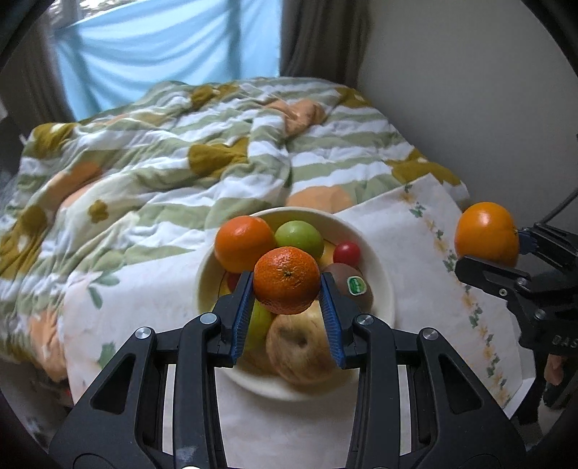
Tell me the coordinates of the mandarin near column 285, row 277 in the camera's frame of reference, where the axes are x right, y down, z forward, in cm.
-0.1, 2.7, 10.2
